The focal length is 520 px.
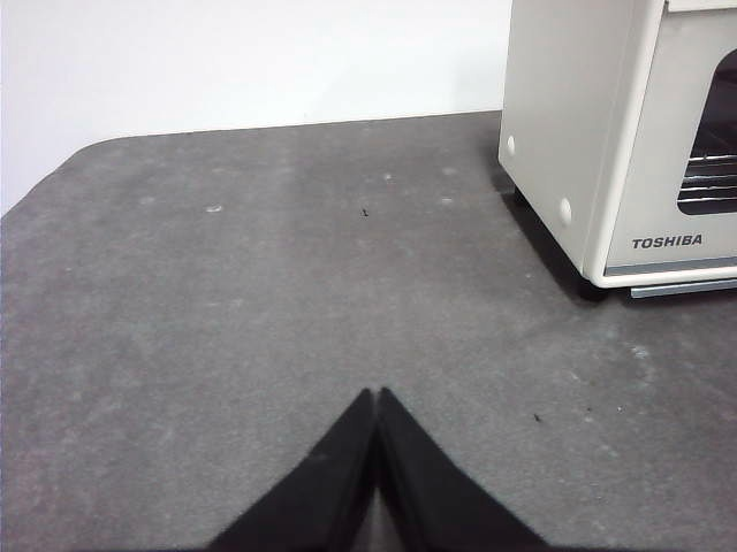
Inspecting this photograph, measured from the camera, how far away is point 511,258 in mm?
398

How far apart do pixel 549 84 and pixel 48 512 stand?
1.204 ft

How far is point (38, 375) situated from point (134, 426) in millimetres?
84

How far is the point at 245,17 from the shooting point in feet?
2.079

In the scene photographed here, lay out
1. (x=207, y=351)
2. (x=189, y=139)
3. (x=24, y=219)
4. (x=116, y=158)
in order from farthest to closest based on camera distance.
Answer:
(x=189, y=139), (x=116, y=158), (x=24, y=219), (x=207, y=351)

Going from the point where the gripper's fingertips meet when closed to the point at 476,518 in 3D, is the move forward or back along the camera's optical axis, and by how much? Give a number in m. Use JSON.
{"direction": "back", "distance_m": 0.054}

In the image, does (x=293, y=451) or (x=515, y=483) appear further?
(x=293, y=451)

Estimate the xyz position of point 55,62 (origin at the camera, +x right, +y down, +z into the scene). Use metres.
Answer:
(-0.391, -0.262, 0.639)

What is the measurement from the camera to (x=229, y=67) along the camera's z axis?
2.173ft

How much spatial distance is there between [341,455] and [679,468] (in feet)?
0.713

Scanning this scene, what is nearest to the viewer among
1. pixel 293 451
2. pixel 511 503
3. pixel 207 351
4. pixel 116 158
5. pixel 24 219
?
pixel 511 503

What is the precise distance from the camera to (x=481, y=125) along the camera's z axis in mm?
667

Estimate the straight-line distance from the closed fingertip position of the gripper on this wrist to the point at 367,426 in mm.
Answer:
21

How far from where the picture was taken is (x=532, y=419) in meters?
0.268

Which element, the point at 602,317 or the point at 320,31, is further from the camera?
the point at 320,31

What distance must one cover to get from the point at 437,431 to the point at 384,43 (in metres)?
0.549

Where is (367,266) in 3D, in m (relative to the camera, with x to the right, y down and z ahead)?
(-0.007, -0.008, 0.398)

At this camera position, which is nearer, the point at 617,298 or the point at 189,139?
the point at 617,298

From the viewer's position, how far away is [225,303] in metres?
0.366

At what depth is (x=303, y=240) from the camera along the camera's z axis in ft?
1.432

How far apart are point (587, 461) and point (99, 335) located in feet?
0.981

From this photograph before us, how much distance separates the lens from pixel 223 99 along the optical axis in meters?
0.682

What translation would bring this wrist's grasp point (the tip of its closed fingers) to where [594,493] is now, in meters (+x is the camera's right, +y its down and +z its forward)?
(0.095, 0.066, 0.109)

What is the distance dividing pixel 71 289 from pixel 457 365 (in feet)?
0.947

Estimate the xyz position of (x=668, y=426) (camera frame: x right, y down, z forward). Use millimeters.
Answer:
(144, 74, 261)

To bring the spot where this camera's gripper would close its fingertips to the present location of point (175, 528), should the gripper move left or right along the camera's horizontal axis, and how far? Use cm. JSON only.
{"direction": "left", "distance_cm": 8.8}

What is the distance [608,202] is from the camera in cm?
28.7
